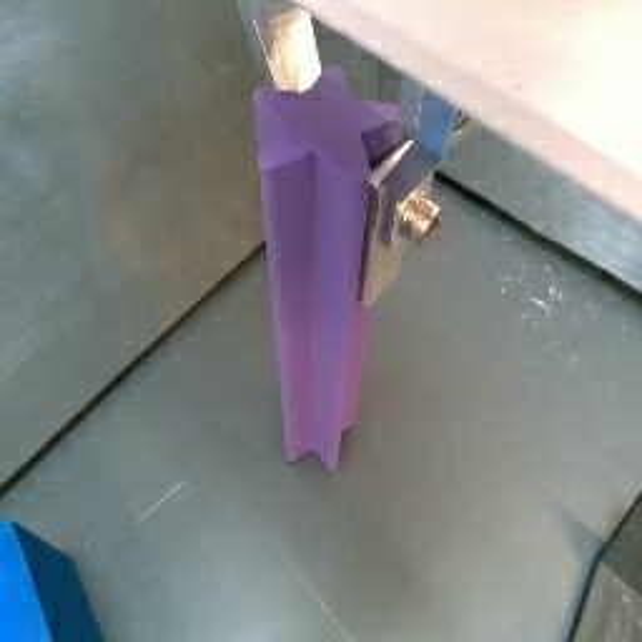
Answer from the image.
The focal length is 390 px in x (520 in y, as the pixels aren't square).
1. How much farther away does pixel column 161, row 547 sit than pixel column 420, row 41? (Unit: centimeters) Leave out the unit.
12.8
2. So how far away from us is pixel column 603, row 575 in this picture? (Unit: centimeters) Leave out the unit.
18.6
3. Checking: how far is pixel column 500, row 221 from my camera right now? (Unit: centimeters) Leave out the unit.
31.3
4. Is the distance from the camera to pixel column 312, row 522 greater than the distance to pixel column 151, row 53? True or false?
False.
